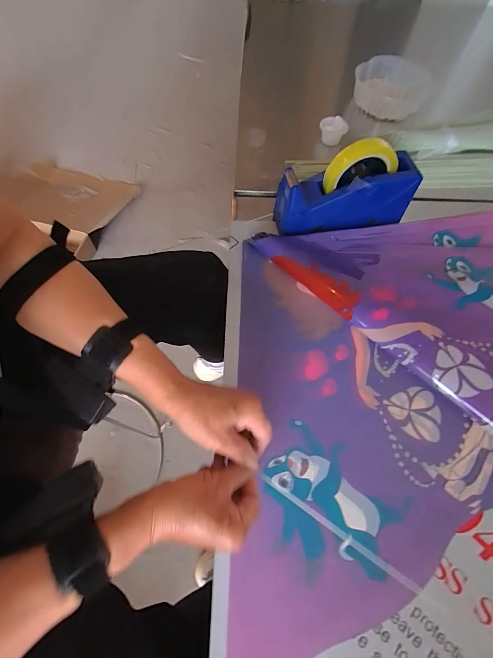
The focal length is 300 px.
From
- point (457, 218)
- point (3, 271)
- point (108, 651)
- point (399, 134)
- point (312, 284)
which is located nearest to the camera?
point (3, 271)

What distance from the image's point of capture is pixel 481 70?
106.2cm

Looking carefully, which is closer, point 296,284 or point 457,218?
point 296,284

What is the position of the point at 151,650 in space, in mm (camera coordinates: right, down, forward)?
(-91, 309, 291)

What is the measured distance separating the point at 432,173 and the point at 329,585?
64.3cm

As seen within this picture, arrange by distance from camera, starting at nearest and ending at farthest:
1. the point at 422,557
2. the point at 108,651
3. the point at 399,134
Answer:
the point at 108,651
the point at 422,557
the point at 399,134

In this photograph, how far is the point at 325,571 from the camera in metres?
0.31

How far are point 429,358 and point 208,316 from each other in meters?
0.31

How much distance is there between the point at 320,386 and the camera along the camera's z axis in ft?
1.31

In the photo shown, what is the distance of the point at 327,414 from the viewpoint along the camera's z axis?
0.38m

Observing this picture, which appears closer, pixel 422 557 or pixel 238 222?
pixel 422 557

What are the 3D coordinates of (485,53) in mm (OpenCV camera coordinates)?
(783, -901, 991)

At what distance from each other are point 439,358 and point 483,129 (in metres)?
0.51

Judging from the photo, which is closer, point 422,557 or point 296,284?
point 422,557

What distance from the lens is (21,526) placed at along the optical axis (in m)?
0.24

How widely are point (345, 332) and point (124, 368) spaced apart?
0.29 m

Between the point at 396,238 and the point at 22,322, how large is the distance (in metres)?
0.51

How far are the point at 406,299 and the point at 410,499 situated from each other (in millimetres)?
246

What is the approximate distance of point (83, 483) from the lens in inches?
10.26

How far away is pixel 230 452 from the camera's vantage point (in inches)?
11.32

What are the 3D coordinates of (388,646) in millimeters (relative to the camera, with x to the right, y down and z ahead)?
(136, 304, 289)

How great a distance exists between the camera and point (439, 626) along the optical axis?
0.29 meters

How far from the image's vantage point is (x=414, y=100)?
603mm
